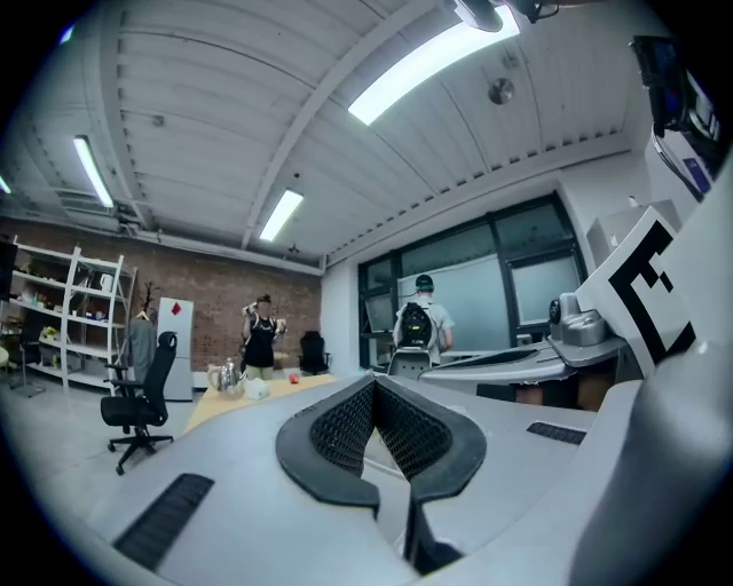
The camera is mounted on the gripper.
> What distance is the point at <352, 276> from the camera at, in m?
approx. 3.52 m
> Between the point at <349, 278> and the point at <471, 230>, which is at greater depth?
the point at <349, 278>
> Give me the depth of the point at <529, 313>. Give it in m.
approx. 1.56 m
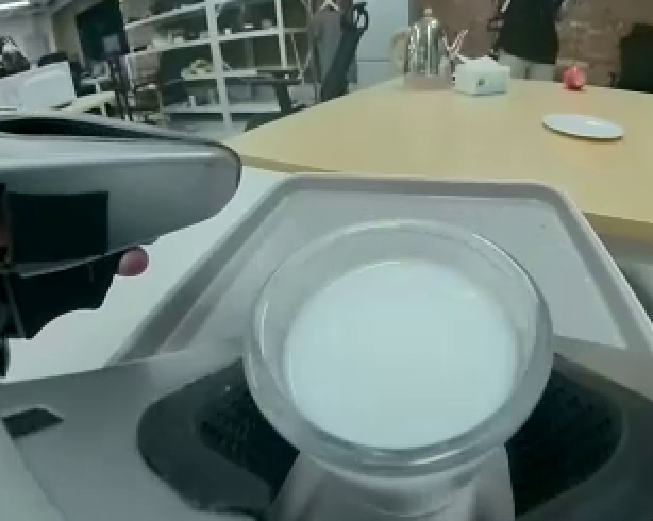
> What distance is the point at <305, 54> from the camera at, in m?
approx. 3.20 m
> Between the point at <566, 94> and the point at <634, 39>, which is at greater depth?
the point at <634, 39>
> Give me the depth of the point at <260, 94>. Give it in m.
approx. 3.87 m
